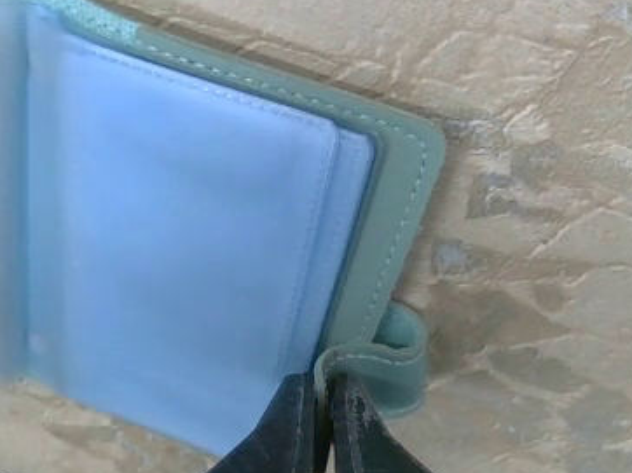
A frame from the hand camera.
Ranking the surface at (103, 238) and the surface at (135, 438) by distance from the camera, which comes out farther?
The surface at (135, 438) is deeper.

Please tell me the depth of the surface at (542, 39) as seen from the camera.
Estimated at 116 mm.

What's the range from the camera to the surface at (302, 126)?
It's about 124 mm away.

distance camera the surface at (447, 299)
Roughly 143 mm from the viewpoint.

If you measured straight from the surface at (447, 299) to the surface at (135, 438) with a ruler, what would you get?
Estimated: 101 mm.

